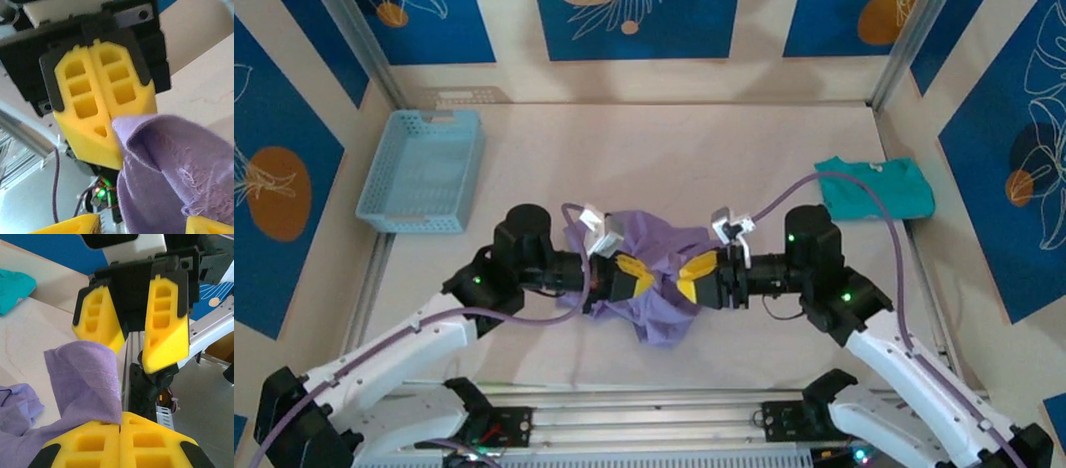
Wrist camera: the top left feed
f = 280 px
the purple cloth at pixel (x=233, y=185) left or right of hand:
right
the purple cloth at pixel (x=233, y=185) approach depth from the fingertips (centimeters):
1.0
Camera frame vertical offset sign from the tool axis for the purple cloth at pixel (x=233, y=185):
up
